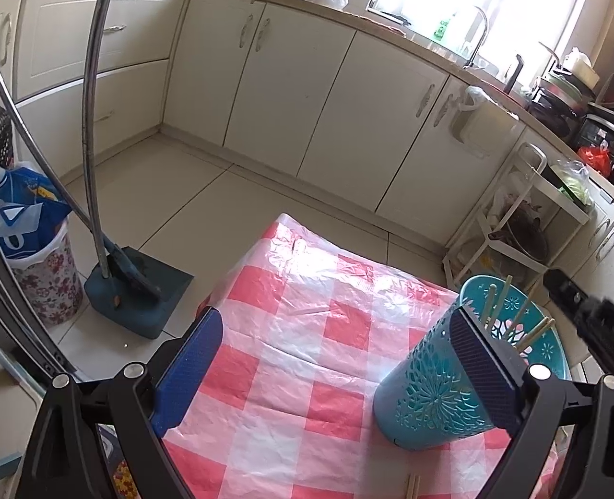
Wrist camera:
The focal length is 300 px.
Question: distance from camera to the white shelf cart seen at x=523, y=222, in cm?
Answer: 95.7

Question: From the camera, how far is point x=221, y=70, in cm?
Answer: 102.5

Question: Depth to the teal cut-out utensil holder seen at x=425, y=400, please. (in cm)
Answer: 19.8

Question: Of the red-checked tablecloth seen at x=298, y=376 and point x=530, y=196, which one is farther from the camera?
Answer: point x=530, y=196

